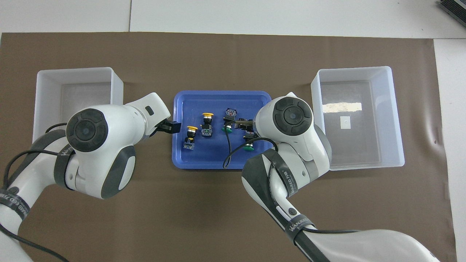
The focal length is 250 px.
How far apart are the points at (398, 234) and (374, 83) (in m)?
0.68
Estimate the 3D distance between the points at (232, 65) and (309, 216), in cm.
59.6
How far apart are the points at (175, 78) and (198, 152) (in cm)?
28.1
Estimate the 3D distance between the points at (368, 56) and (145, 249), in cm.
104.2
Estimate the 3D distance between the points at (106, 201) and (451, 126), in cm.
123.0
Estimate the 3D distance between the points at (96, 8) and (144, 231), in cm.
83.4
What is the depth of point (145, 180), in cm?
85.2
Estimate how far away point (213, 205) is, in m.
0.85
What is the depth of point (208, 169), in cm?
85.4
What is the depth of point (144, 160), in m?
0.86
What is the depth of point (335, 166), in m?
0.86
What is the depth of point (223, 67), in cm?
91.5
